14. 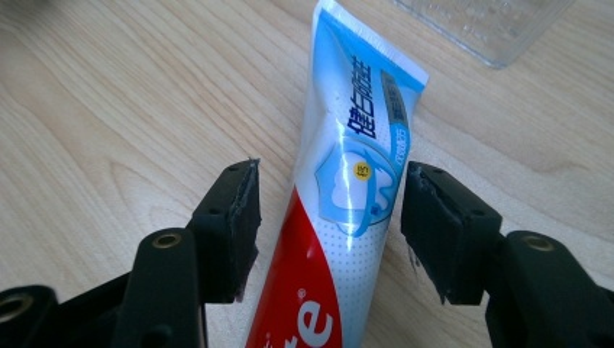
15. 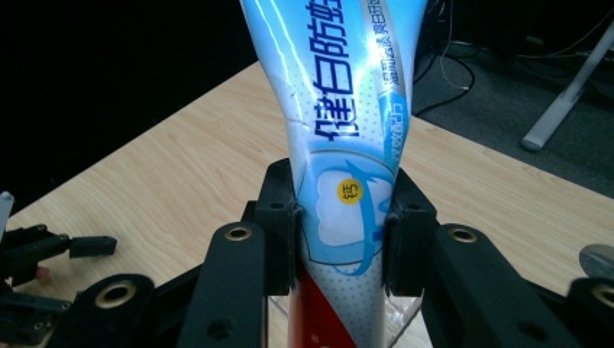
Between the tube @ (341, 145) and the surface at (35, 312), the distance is 306 mm.
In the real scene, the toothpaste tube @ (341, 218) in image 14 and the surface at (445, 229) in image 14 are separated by 27 mm, point to point.
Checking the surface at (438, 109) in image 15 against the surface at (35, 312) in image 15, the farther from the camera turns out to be the surface at (438, 109) in image 15.
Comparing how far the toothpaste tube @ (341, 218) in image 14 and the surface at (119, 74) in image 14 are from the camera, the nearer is the toothpaste tube @ (341, 218) in image 14.
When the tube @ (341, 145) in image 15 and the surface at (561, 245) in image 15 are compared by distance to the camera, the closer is the tube @ (341, 145) in image 15.
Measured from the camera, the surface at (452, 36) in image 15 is 1701 mm away.
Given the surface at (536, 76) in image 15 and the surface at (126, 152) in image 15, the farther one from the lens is the surface at (536, 76) in image 15.
